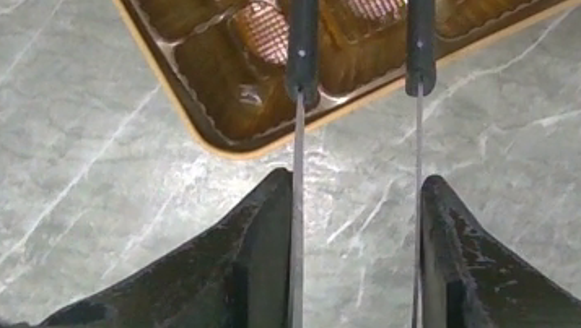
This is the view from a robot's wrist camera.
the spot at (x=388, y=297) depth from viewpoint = 321 millimeters
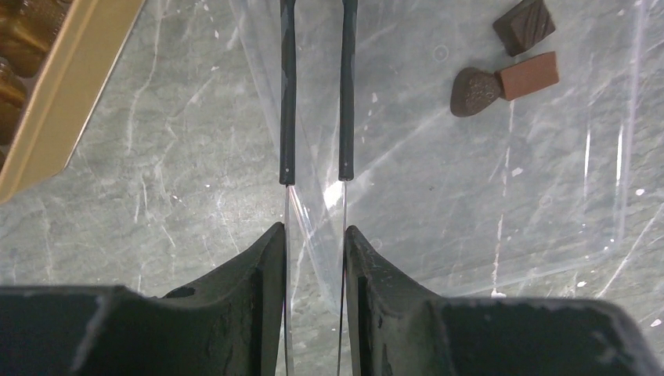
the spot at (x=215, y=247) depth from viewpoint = 272 millimeters
